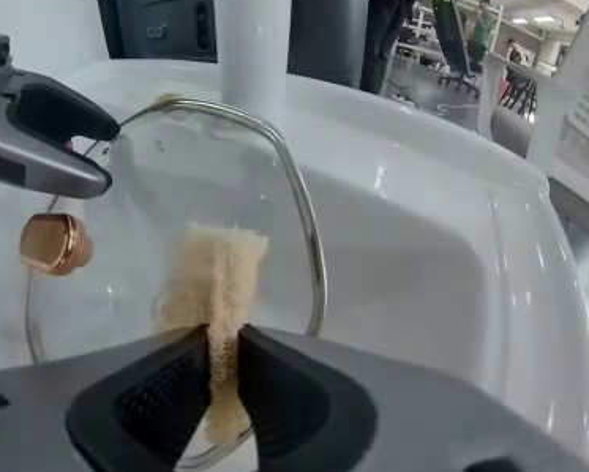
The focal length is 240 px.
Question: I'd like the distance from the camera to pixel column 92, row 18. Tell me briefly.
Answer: The depth of pixel column 92, row 18 is 25.1 cm.

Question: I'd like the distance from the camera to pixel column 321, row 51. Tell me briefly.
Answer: The depth of pixel column 321, row 51 is 35.0 cm.

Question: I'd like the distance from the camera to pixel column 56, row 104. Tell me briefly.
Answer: The depth of pixel column 56, row 104 is 11.5 cm.

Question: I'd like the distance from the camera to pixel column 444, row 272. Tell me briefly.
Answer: The depth of pixel column 444, row 272 is 14.8 cm.

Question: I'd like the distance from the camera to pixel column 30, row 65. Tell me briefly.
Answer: The depth of pixel column 30, row 65 is 19.3 cm.

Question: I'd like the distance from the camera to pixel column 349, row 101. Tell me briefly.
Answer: The depth of pixel column 349, row 101 is 19.8 cm.

